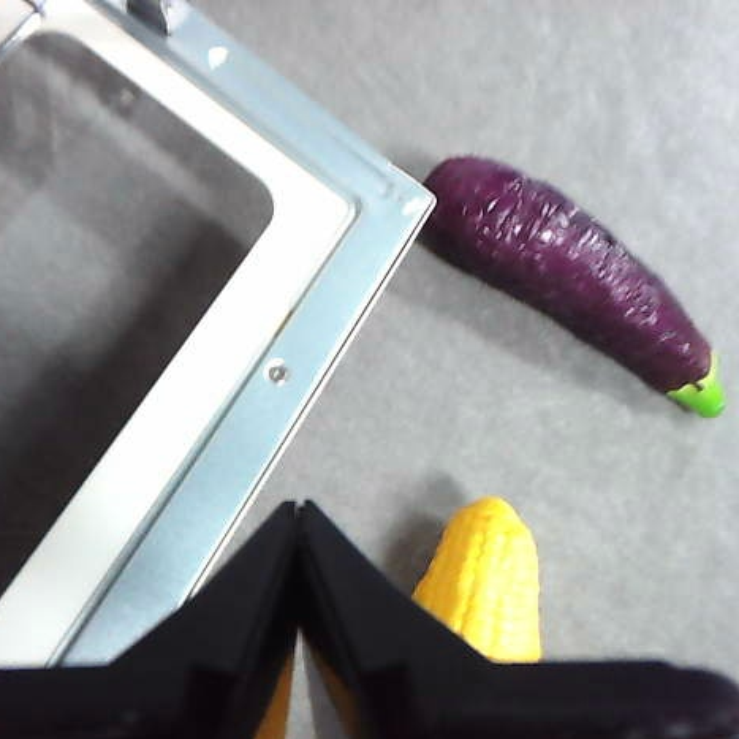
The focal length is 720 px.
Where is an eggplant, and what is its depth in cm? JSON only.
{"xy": [567, 272], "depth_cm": 28.5}
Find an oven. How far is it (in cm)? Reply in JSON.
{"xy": [253, 429], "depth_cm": 20.7}
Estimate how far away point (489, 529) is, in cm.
24.8
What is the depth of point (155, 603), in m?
0.187
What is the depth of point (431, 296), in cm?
29.8
